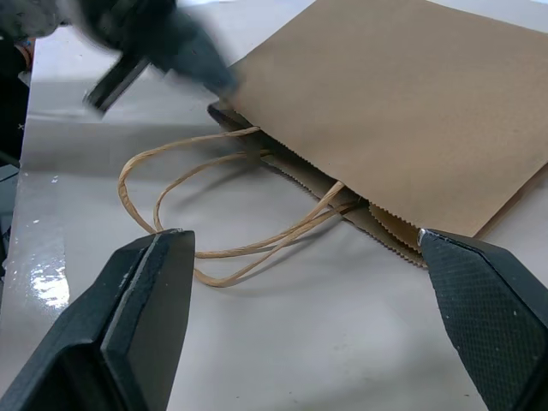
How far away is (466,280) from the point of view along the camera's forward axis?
78 mm

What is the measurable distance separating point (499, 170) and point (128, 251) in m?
0.15

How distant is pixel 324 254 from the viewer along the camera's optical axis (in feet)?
0.54

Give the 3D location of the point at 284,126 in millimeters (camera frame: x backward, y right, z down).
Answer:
(-195, 9, -46)

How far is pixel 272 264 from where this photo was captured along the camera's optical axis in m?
0.16

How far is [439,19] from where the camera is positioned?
21.5cm

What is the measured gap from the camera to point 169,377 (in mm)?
71

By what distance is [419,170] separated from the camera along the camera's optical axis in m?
0.15

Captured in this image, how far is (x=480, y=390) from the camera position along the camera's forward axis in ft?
0.24

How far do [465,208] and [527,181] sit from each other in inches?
1.06

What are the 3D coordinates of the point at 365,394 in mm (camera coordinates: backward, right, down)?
(-117, 34, 66)

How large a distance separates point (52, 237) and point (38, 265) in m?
0.02

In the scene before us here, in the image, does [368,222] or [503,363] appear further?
[368,222]

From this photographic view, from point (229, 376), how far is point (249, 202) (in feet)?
0.31

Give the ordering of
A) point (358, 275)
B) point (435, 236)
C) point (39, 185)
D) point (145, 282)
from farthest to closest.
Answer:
point (39, 185) → point (358, 275) → point (435, 236) → point (145, 282)

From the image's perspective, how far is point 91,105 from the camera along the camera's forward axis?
181 mm

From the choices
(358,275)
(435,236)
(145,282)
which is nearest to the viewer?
(145,282)

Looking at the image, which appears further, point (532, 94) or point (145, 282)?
point (532, 94)

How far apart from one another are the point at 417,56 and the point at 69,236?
22.4cm

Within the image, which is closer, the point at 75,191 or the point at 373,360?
the point at 373,360

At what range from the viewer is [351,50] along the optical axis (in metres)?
0.22

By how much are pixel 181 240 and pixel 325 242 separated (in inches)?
3.91

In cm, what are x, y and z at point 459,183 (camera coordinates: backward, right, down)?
(-14.5, 8.2, -1.0)
